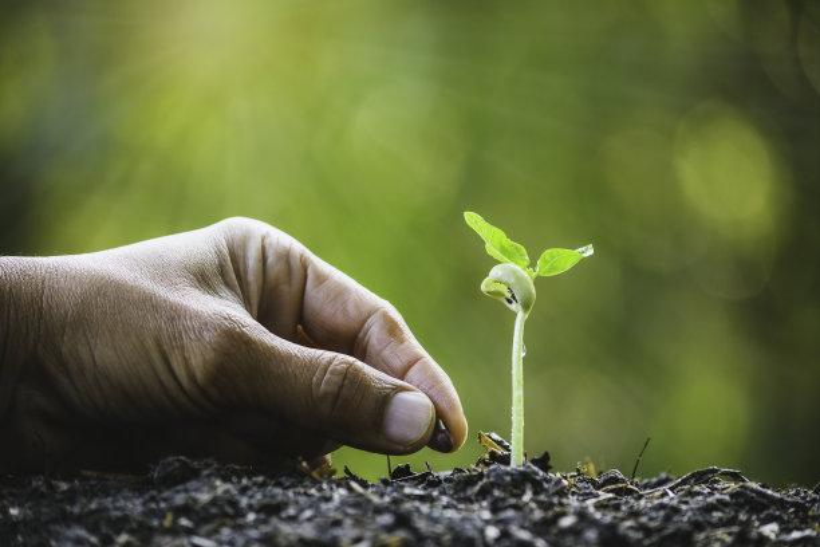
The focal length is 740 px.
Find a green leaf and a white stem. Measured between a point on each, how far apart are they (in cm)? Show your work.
Green leaf: at (497, 241), depth ≈ 24.7 cm
White stem: at (517, 392), depth ≈ 24.1 cm
Difference across the image ≈ 4.9 cm
Depth difference = 24.7 − 24.1 = 0.6 cm
Total distance = √(difference across the image² + depth difference²) = √(4.9² + 0.6²) = 4.9 cm
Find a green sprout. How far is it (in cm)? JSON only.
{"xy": [517, 300], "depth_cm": 24.1}
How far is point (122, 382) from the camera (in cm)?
25.1
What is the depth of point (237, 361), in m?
0.243
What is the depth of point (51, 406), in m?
0.257
